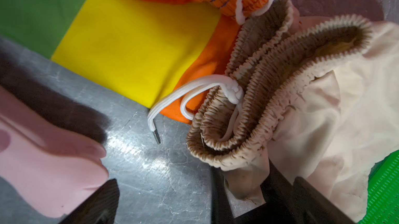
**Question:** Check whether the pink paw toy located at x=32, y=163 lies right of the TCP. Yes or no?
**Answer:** No

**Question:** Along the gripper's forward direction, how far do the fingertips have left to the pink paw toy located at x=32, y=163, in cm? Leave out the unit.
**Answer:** 1.1

